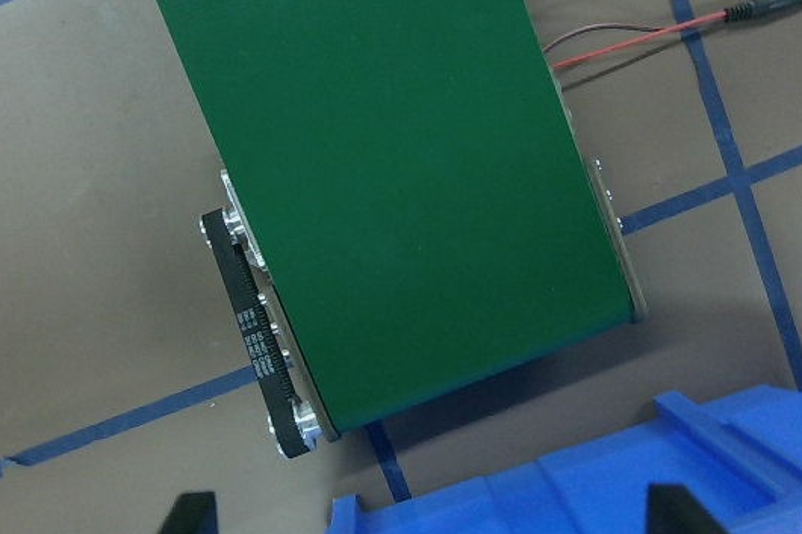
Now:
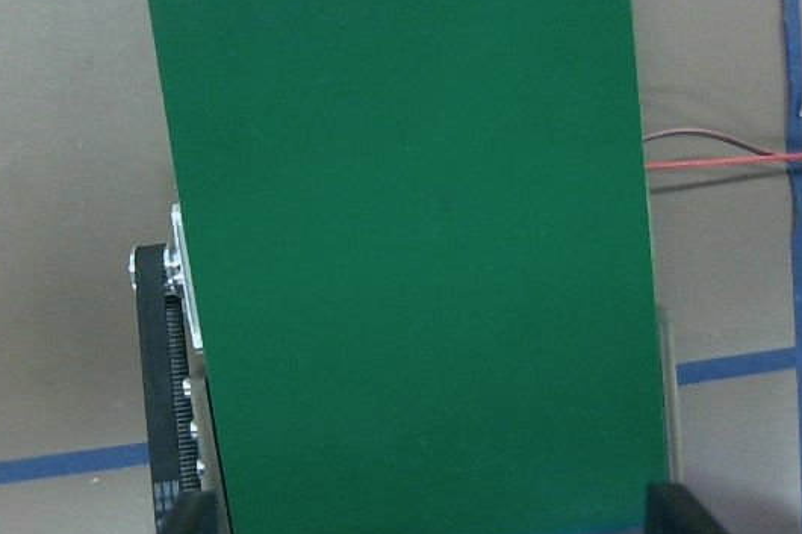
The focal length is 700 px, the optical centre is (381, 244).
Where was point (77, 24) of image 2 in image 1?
[119, 69]
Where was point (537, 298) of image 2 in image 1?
[492, 169]
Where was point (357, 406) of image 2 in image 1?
[384, 278]
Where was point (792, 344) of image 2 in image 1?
[724, 174]
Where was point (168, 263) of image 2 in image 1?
[228, 221]
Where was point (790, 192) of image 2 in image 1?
[689, 55]
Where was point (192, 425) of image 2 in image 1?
[272, 325]
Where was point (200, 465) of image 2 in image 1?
[285, 352]
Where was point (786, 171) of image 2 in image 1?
[681, 40]
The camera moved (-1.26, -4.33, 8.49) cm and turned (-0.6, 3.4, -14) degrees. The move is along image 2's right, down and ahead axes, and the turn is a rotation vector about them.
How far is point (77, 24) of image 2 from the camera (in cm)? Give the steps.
Same point in image 1: (119, 69)
Lens distortion: small
Without the rotation = (119, 69) rotated by (0.6, -3.4, 14) degrees = (123, -8)
Parallax in x = 123 - 77 = 46 px
Pixels from centre = 123 - 381 = -258 px
Depth = (focal length · move right - pixels from centre · move ahead) / parallax = (700 · (-1.26) - (-258) · 8.49) / 46 = (-882 - (-2190.42)) / 46 = 1308.42 / 46 = 28.4 cm
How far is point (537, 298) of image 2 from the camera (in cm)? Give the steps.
Same point in image 1: (492, 169)
Lens distortion: small
Without the rotation = (492, 169) rotated by (0.6, -3.4, 14) degrees = (466, 186)
Parallax in y = 186 - 298 = -112 px
Pixels from centre = 186 - 244 = -58 px
Depth = (focal length · move down - pixels from centre · move ahead) / parallax = (700 · (-4.33) - (-58) · 8.49) / (-112) = (-3031 - (-492.42)) / (-112) = -2538.58 / (-112) = 22.7 cm
